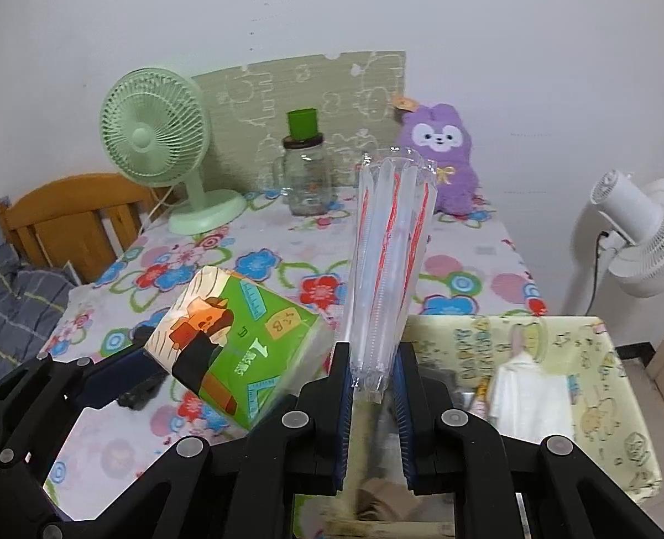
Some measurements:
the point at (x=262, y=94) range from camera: 619 millimetres
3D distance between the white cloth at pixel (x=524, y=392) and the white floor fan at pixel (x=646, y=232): 572 millimetres
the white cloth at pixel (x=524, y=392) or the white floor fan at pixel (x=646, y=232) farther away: the white floor fan
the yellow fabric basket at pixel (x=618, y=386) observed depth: 157 millimetres
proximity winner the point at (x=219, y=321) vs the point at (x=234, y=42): the point at (x=219, y=321)
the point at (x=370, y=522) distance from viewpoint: 128 millimetres
